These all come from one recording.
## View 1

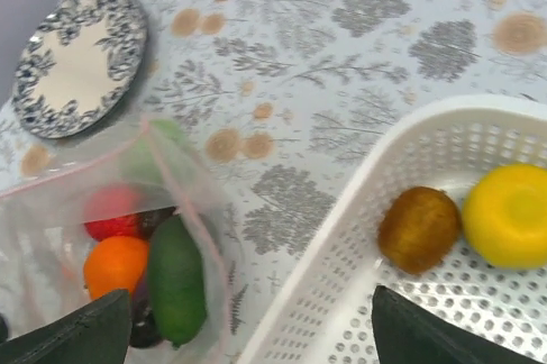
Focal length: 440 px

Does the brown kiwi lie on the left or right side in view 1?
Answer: right
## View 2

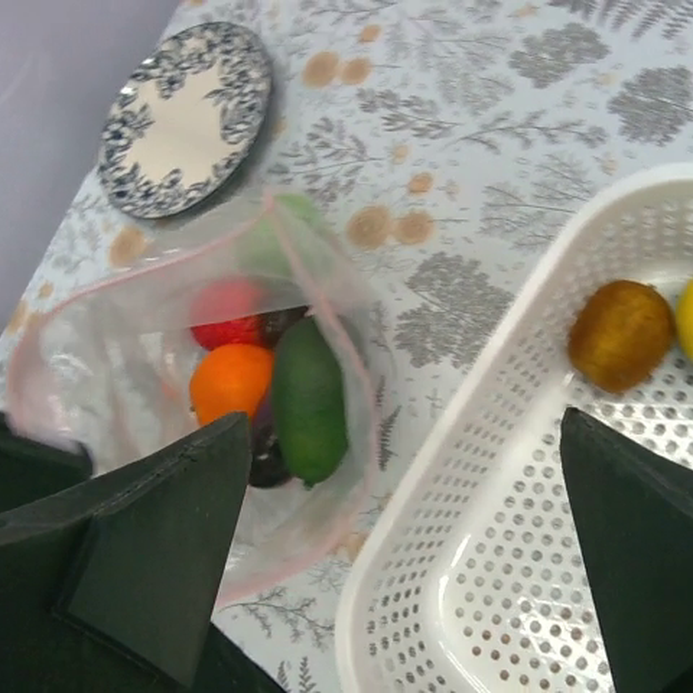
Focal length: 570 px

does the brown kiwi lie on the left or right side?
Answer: right
